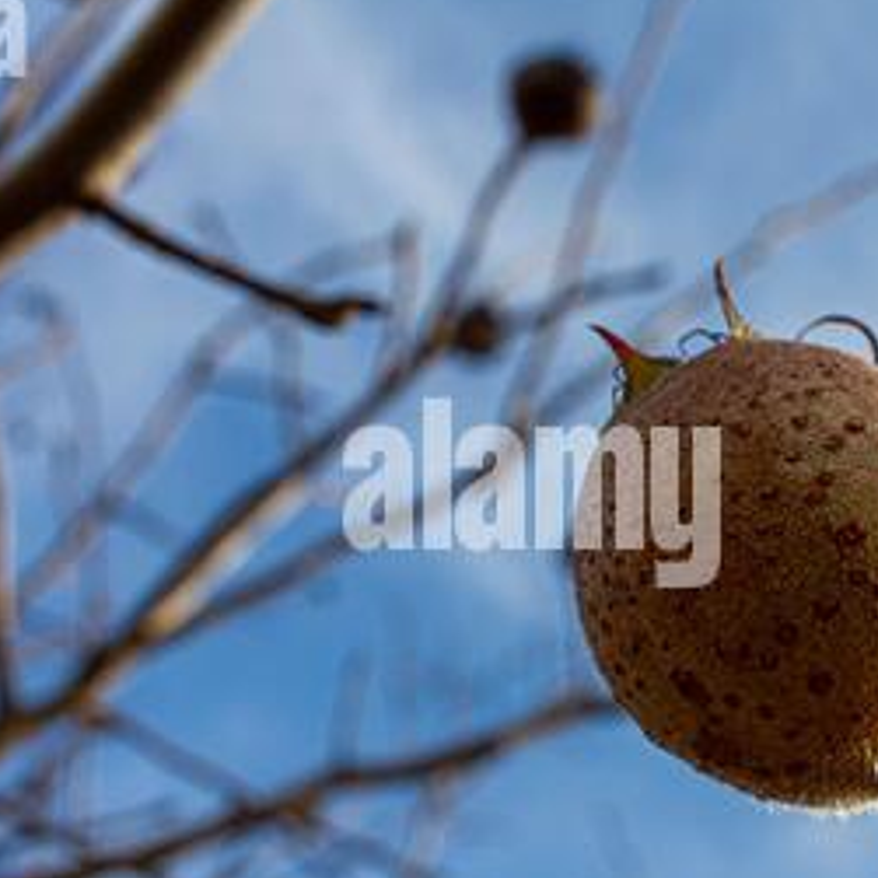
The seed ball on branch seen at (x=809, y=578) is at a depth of 17 centimeters.
